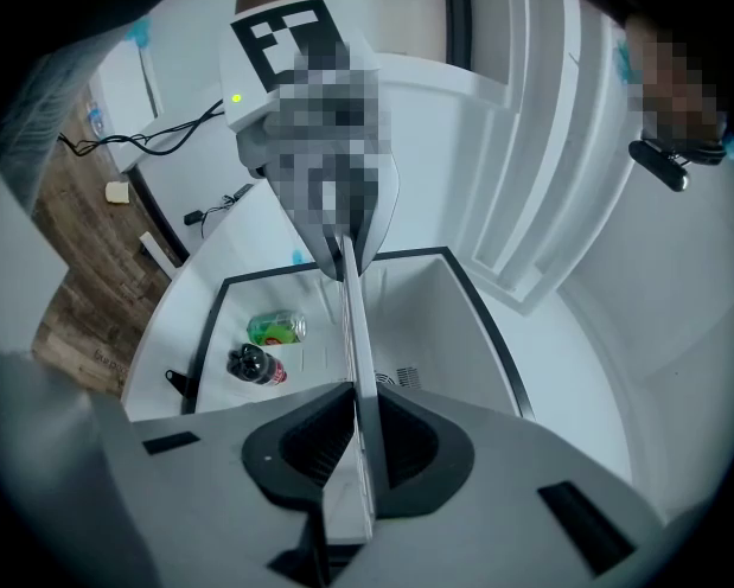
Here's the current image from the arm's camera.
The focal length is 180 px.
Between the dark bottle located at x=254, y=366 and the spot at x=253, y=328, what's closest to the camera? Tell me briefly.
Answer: Pretty sure it's the dark bottle located at x=254, y=366.
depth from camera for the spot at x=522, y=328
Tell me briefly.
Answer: 797 millimeters from the camera.
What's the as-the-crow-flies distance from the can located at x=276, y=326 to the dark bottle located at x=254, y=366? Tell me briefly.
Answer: Estimated: 89 millimeters.
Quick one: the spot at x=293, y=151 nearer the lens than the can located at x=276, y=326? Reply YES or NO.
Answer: YES
